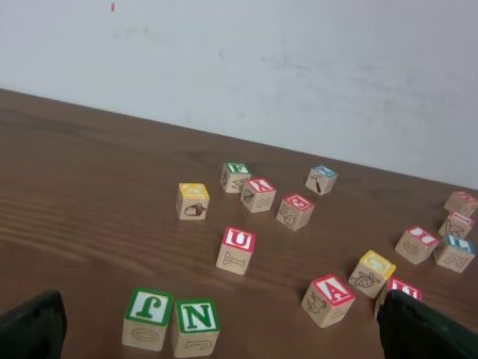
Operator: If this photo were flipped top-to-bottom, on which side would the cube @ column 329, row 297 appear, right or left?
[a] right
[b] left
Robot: [a] right
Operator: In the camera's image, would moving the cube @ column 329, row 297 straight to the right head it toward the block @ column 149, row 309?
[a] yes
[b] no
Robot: [b] no
